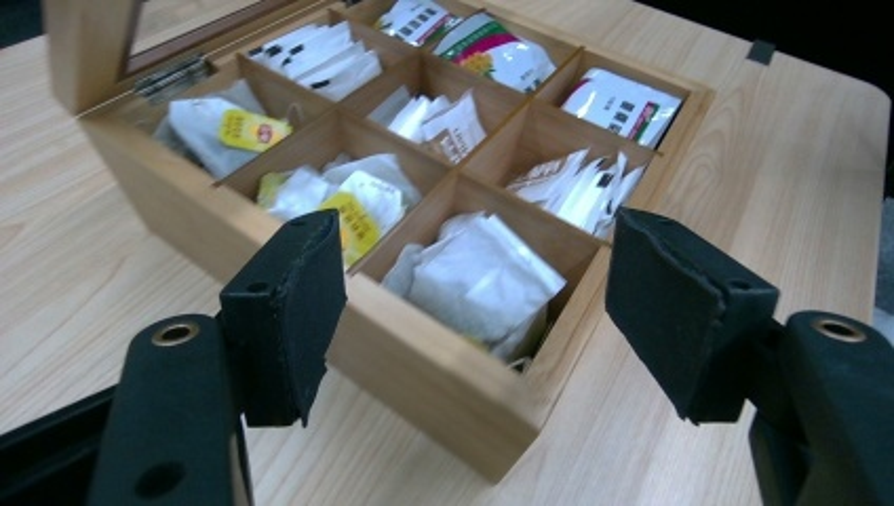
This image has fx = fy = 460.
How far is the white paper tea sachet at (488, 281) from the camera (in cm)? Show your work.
Actual size ≈ 5.0 cm
Endpoints: (431, 244), (539, 314)
Size in pixels = √((539 - 431)² + (314 - 244)²) = 129 px
Distance from the camera = focal length × actual size / size in pixels = 460 × 5.0 / 129 = 17.8 cm
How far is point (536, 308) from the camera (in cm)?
16.3
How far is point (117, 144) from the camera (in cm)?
19.1
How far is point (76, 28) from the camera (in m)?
0.136
